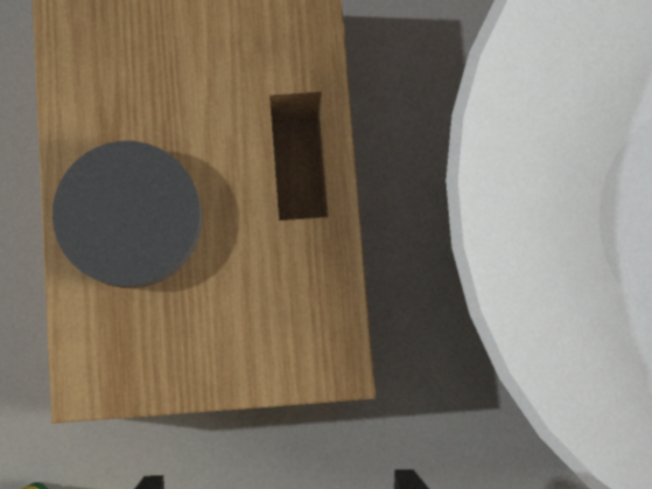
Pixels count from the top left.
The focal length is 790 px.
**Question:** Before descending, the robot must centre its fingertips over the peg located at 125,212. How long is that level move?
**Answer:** 7.3 cm

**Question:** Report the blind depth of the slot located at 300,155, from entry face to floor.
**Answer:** 2.6 cm

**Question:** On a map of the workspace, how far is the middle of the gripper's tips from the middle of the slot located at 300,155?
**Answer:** 8.0 cm

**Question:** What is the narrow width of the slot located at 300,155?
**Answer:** 1.4 cm

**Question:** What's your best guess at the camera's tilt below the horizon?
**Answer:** 81°

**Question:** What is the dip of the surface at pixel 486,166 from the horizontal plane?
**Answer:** 49°

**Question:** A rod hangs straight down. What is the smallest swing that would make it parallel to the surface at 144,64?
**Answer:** 90°

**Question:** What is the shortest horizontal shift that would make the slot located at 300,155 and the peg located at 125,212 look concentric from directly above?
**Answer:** 4.9 cm

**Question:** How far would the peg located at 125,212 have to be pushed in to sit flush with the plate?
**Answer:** 0.8 cm

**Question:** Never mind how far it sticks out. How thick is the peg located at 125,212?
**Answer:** 3.8 cm

